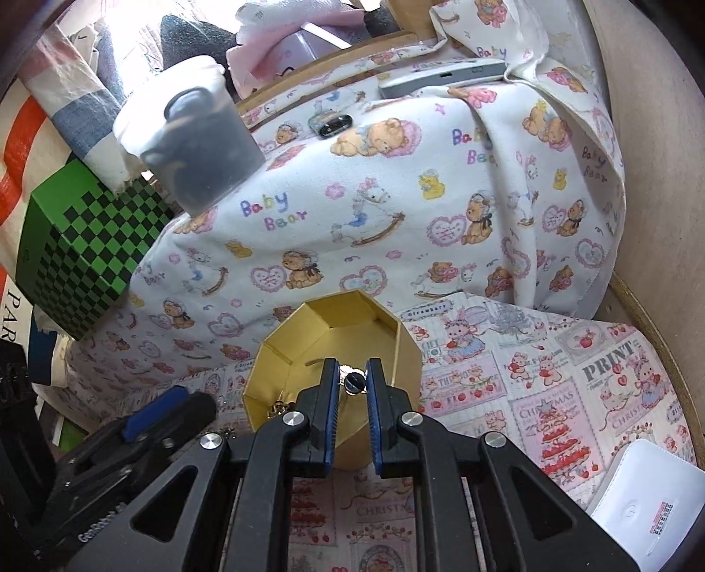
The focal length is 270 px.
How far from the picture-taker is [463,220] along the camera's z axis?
0.164 m

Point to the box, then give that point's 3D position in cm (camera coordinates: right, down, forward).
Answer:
(344, 335), at (-0.7, 3.2, 22.5)

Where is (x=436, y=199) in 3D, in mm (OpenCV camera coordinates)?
(51, -59, 152)

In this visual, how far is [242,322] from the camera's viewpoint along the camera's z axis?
225 millimetres

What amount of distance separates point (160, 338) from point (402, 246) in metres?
0.261

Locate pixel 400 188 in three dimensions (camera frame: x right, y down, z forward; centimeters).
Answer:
(2.7, -6.2, 14.5)

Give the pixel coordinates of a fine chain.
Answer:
(280,407)

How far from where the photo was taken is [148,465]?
0.077 metres

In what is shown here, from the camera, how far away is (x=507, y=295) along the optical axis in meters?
0.211

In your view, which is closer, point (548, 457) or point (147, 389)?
point (548, 457)

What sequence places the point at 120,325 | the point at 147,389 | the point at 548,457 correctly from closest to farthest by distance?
1. the point at 548,457
2. the point at 120,325
3. the point at 147,389

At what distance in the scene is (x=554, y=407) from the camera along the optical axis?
5.00 inches

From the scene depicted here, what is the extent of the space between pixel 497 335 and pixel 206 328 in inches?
9.79

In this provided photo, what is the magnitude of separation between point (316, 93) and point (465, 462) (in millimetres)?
269

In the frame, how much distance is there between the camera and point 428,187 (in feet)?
0.479

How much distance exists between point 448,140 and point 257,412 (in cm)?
21.7

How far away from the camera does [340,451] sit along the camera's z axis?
123 mm

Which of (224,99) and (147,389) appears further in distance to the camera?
(147,389)

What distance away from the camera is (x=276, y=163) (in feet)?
0.502

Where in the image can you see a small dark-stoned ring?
(353, 379)
